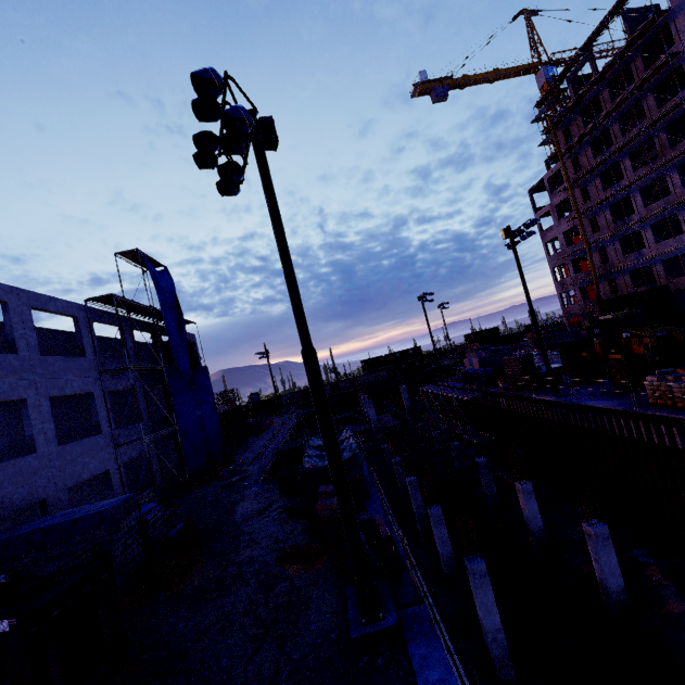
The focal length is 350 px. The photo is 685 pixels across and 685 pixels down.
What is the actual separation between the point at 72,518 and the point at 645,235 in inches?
2024

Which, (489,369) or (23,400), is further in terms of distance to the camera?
(489,369)

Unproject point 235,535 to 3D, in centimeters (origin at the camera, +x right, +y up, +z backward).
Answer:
(-400, -720, -1296)

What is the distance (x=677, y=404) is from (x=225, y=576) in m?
18.5

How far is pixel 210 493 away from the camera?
64.8 ft

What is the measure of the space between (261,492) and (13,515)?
37.4ft

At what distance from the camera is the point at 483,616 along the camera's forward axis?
12.9 m

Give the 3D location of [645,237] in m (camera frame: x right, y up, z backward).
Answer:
(32.74, 11.38, -37.38)

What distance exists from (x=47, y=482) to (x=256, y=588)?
412 inches

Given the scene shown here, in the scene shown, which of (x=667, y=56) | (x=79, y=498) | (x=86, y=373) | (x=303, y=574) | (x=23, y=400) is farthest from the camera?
(x=667, y=56)

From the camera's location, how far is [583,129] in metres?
41.6

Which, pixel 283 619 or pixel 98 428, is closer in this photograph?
pixel 283 619

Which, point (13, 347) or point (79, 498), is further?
point (79, 498)

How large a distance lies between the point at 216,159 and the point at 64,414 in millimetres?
20261

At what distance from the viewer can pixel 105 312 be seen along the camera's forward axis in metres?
20.7

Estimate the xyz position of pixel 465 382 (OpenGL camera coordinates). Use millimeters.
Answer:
(12722, -4155, -35896)

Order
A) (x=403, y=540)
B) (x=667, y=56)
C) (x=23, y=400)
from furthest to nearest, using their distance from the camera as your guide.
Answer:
(x=667, y=56) → (x=23, y=400) → (x=403, y=540)

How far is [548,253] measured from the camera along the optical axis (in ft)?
173

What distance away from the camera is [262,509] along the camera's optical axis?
15258mm

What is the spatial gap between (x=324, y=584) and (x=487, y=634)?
862 cm

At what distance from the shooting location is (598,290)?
41.8 metres

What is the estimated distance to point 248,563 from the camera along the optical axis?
431 inches

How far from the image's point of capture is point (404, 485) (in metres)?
27.8
